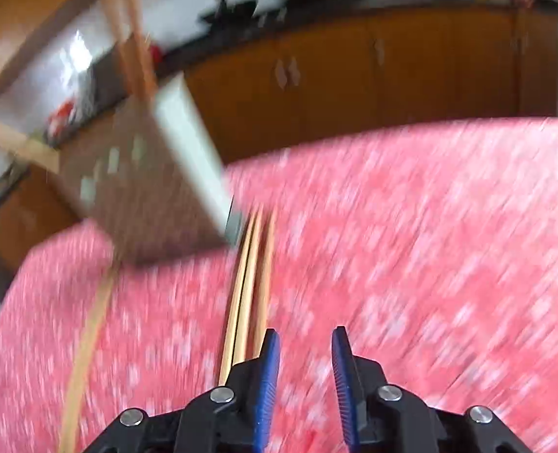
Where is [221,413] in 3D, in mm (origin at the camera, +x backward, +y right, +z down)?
(-67, -16, 49)

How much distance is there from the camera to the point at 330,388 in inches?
5.92

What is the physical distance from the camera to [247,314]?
0.21 meters

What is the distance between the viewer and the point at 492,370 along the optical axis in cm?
12.1

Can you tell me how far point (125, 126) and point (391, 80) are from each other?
1322mm

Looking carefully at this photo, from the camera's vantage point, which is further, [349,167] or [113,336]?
[349,167]

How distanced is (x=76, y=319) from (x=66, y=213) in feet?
5.74

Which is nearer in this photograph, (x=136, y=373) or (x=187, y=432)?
(x=187, y=432)

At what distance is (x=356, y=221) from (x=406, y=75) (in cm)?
126.2

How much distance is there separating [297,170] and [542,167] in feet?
0.92

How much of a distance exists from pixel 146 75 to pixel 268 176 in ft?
0.67

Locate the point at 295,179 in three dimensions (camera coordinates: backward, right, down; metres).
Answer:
(-0.322, 0.017, -0.050)

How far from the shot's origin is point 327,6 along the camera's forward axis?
3.894 ft

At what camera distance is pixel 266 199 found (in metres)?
0.31

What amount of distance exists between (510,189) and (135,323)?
0.37m

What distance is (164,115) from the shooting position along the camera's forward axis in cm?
18.5

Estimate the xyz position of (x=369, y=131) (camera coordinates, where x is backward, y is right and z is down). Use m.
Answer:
(-1.375, 0.428, -0.471)

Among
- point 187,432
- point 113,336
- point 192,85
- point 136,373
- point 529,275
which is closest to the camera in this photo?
point 187,432

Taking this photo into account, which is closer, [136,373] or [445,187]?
[136,373]

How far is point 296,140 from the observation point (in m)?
1.41

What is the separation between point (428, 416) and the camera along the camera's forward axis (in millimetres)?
58

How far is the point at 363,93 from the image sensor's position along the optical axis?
48.98 inches

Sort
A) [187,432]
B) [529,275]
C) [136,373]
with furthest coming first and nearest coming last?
1. [136,373]
2. [529,275]
3. [187,432]
